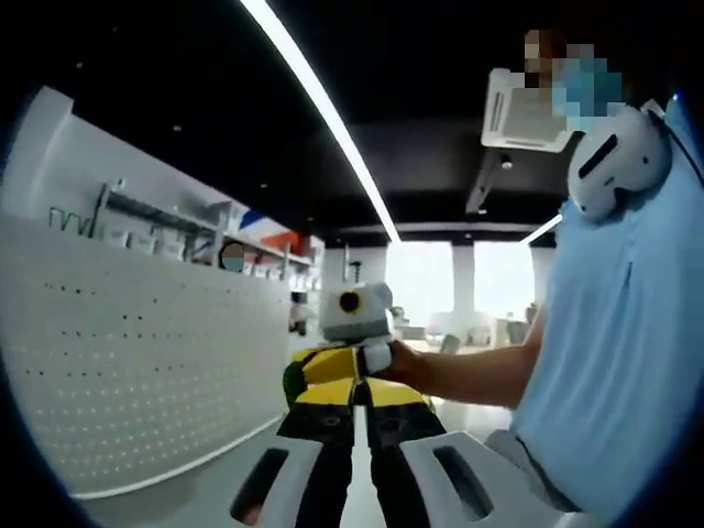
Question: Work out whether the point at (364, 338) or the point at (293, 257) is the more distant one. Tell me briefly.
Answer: The point at (293, 257), it's more distant.

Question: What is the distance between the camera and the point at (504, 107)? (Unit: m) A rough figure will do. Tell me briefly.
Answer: Looks like 1.2 m.

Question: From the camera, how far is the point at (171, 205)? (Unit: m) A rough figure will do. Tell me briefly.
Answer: Estimated at 2.2 m.

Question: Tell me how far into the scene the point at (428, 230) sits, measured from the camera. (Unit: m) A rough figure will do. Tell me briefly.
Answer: I'd say 5.3 m.

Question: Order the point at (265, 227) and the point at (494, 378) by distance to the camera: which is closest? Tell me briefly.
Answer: the point at (494, 378)

